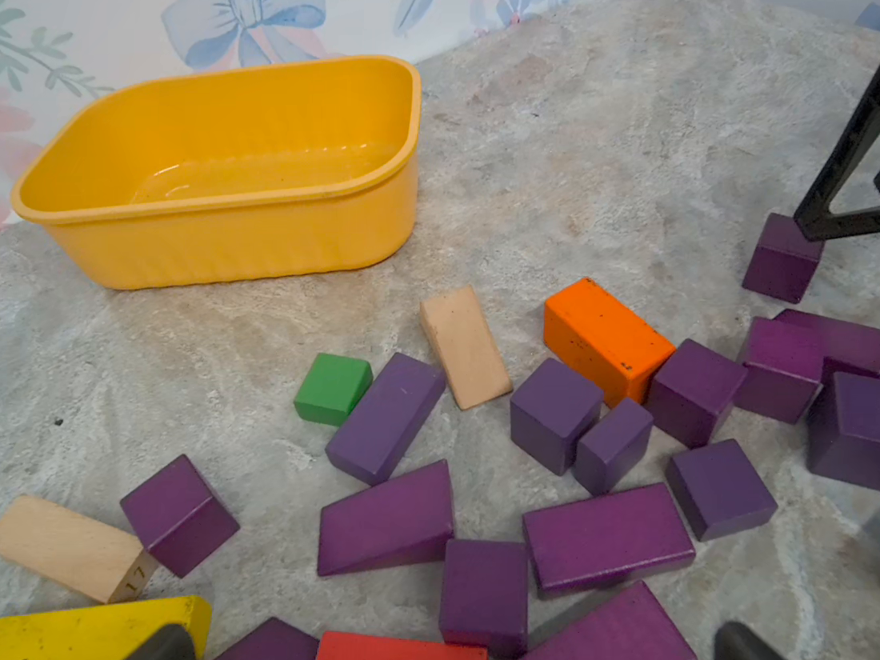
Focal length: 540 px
Which one would leave more free room on a small plate if set down on it, the yellow storage bin located at (245,174) or the green cube located at (335,384)?

The green cube.

If you rescaled a life-size picture of the green cube located at (335,384) to the real size of the yellow storage bin located at (245,174), would it get bigger?

Yes.

